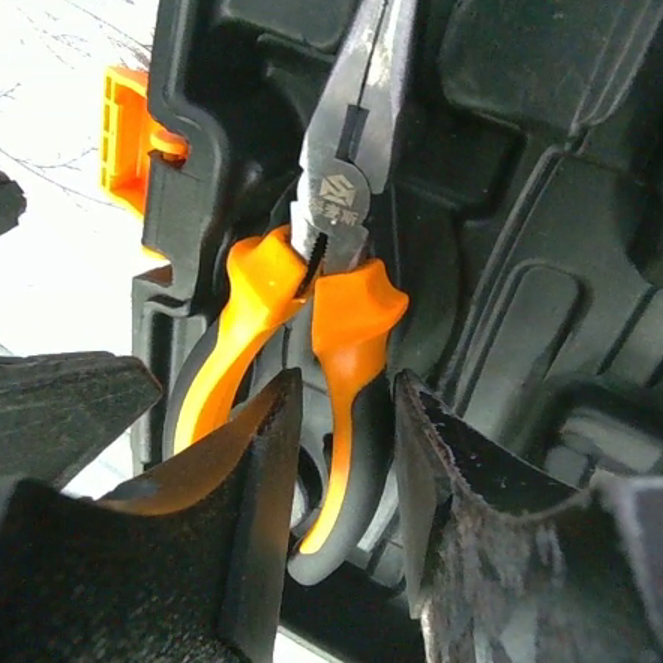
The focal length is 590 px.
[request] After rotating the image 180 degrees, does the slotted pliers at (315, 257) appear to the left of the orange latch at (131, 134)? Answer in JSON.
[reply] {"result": "yes"}
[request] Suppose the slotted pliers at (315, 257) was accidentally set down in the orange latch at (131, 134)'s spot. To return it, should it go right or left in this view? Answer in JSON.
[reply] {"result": "right"}
